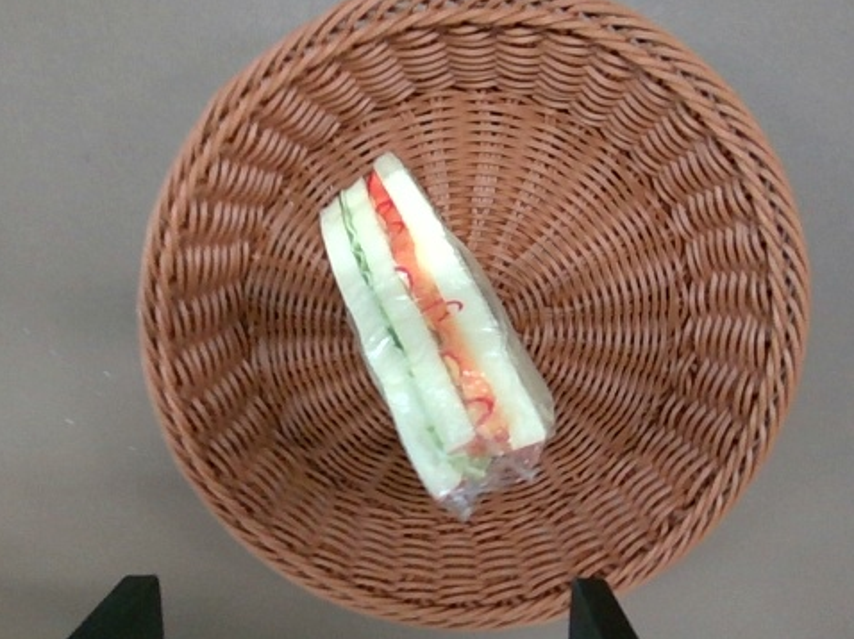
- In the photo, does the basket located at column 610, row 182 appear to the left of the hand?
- No
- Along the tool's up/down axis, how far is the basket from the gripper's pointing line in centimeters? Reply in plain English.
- Shift 11.0 centimeters up to line up.
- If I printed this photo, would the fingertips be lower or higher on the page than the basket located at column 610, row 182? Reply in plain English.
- The fingertips are lower in the photo.
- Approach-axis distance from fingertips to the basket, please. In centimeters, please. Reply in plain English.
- 18.2 centimeters or so.
